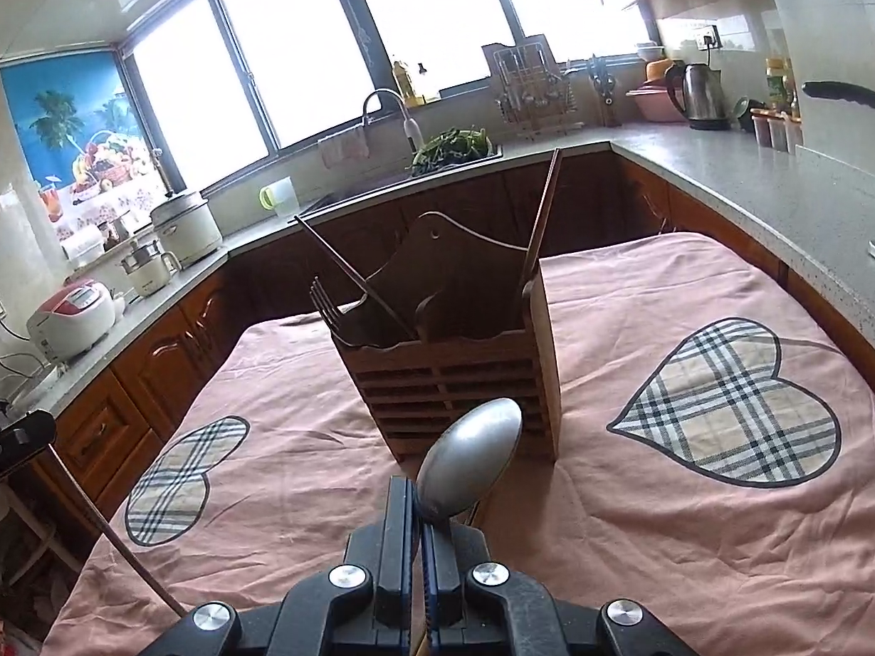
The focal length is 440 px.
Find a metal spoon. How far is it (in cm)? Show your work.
Pixel: (470, 457)
Opposite edges: (418, 509), (519, 408)
Span in pixels = √((519 − 418)² + (509 − 408)²) = 143 px
Real span ≈ 3.6 cm
Distance = focal length × real span / span in pixels = 440 × 3.6 / 143 = 11.1 cm
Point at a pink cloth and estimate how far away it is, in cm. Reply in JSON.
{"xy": [727, 550], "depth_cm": 20.0}
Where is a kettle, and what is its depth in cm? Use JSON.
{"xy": [703, 100], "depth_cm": 93.5}
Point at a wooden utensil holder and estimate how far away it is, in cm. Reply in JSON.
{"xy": [414, 386], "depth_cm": 32.3}
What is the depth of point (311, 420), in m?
0.475
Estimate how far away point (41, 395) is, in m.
0.938
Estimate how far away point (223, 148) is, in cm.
203.4
